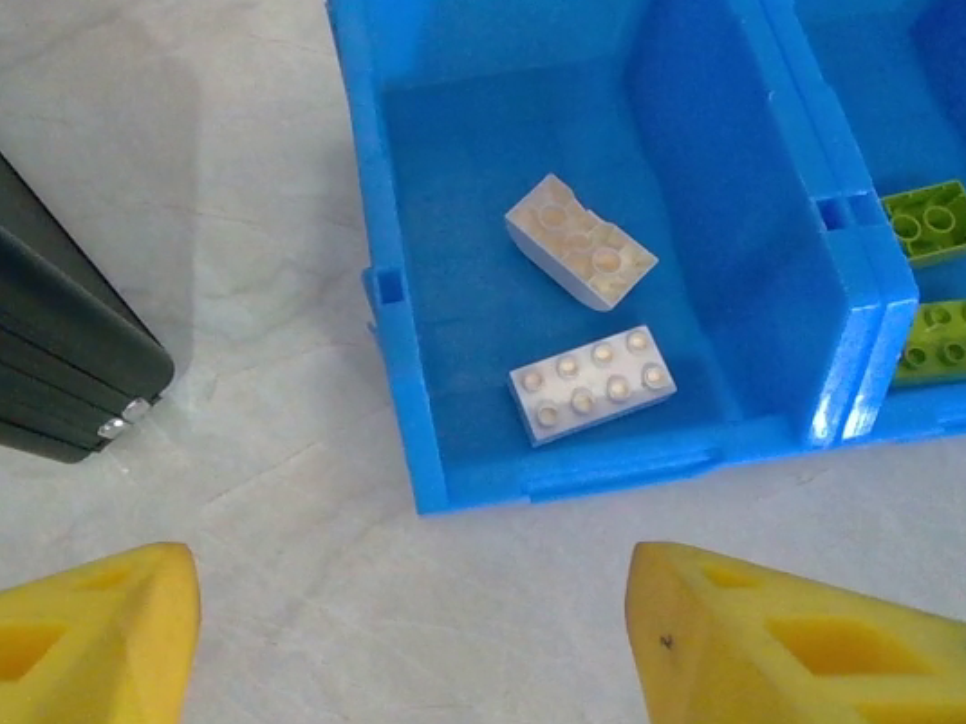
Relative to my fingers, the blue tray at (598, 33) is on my right.
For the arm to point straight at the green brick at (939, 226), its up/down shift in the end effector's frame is 3.2cm down.
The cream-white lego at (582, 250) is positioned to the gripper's right.
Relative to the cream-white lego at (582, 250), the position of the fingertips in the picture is lower.
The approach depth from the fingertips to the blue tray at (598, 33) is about 32.0cm.
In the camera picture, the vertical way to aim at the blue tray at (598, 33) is up.
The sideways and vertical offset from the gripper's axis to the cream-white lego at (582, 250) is 7.9cm right and 4.0cm down.
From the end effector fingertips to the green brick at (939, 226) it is 34.2cm.
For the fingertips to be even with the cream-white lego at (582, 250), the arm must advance 22.9cm.
